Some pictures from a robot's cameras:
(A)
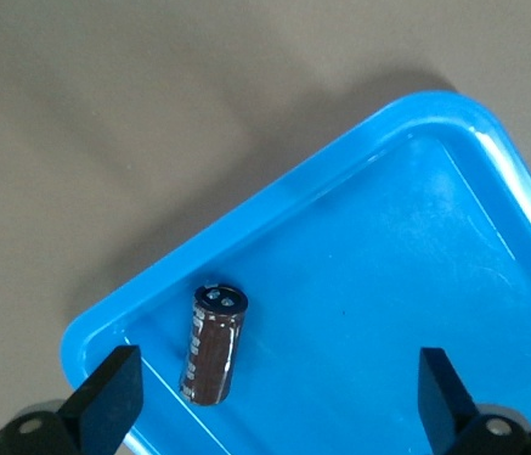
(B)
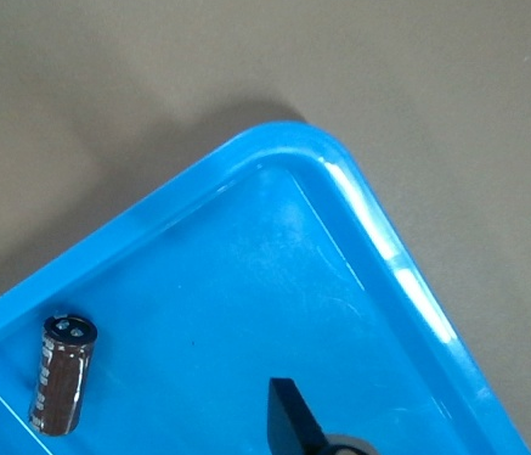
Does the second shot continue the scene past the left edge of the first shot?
no

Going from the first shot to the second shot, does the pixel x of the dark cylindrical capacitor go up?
no

